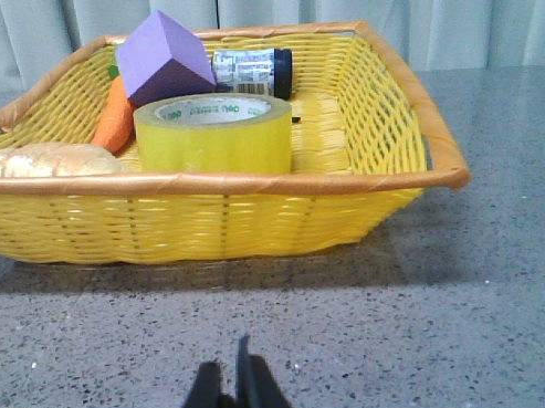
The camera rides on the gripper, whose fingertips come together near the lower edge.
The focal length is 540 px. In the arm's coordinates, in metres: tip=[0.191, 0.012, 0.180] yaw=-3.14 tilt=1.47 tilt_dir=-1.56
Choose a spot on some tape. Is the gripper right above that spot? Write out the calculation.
Tape: at (212, 132)
Spot straight below the gripper: below the image
Error right in the image ≈ -0.011 m
Error up in the image ≈ 0.244 m
Image right, in the arm's axes = (cos(yaw), sin(yaw)) = (cos(-3.14), sin(-3.14)) = (-1.000, -0.002)
Image up, in the arm's axes = (-sin(yaw), cos(yaw)) = (0.002, -1.000)
Move = error right · image right + error up · image up = -0.011 · (-1.000, -0.002) + 0.244 · (0.002, -1.000) = (0.011, -0.244) m
Goal = tip + move = (0.191, 0.012) + (0.011, -0.244) = (0.202, -0.232) m
Distance to move = √(0.011² + (-0.244)²) = 0.244 m
Lined up (within 0.02 m)? 0.244 ≥ 0.02, so no
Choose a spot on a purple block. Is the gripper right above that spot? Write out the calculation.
Purple block: at (163, 58)
Spot straight below the gripper: below the image
Error right in the image ≈ -0.053 m
Error up in the image ≈ 0.397 m
Image right, in the arm's axes = (cos(yaw), sin(yaw)) = (cos(-3.14), sin(-3.14)) = (-1.000, -0.002)
Image up, in the arm's axes = (-sin(yaw), cos(yaw)) = (0.002, -1.000)
Move = error right · image right + error up · image up = -0.053 · (-1.000, -0.002) + 0.397 · (0.002, -1.000) = (0.054, -0.397) m
Goal = tip + move = (0.191, 0.012) + (0.054, -0.397) = (0.245, -0.385) m
Distance to move = √(0.054² + (-0.397)²) = 0.401 m
Lined up (within 0.02 m)? 0.401 ≥ 0.02, so no
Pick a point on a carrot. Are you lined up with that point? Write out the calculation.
Carrot: at (113, 114)
Spot straight below the gripper: below the image
Error right in the image ≈ -0.102 m
Error up in the image ≈ 0.386 m
Image right, in the arm's axes = (cos(yaw), sin(yaw)) = (cos(-3.14), sin(-3.14)) = (-1.000, -0.002)
Image up, in the arm's axes = (-sin(yaw), cos(yaw)) = (0.002, -1.000)
Move = error right · image right + error up · image up = -0.102 · (-1.000, -0.002) + 0.386 · (0.002, -1.000) = (0.103, -0.386) m
Goal = tip + move = (0.191, 0.012) + (0.103, -0.386) = (0.294, -0.374) m
Distance to move = √(0.103² + (-0.386)²) = 0.400 m
Lined up (within 0.02 m)? 0.400 ≥ 0.02, so no
